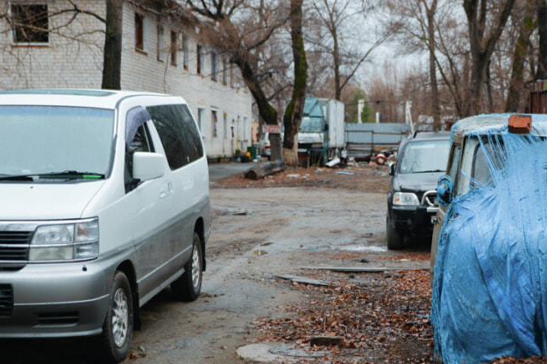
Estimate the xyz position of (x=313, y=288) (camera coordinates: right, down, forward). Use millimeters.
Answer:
(490, 1304, 11415)

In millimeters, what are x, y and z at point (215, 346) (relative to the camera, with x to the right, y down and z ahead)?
(-497, 1418, 8058)

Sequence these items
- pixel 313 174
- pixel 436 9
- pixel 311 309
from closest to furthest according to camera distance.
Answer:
pixel 311 309 < pixel 313 174 < pixel 436 9

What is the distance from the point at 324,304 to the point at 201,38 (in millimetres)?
28323

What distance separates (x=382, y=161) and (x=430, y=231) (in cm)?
3778

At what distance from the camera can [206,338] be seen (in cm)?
841

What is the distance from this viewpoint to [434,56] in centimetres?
5085

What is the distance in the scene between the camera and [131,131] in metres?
8.31

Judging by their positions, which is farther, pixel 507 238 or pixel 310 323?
pixel 310 323

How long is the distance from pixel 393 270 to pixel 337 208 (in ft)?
36.4

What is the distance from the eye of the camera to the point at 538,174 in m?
6.77

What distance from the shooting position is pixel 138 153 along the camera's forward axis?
7.97 metres

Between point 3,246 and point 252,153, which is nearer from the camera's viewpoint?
point 3,246

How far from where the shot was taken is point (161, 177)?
874 cm

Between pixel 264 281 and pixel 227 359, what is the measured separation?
429 centimetres

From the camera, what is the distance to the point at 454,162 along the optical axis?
8364 millimetres

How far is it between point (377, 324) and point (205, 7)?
95.5 feet

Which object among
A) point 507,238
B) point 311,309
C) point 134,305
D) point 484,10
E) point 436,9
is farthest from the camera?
point 436,9

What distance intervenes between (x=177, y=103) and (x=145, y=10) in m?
27.2

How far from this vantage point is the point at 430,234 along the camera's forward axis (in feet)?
49.8

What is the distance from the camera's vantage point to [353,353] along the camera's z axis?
25.4ft

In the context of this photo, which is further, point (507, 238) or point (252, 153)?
point (252, 153)

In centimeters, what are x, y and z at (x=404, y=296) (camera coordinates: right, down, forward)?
(150, 132, 1055)
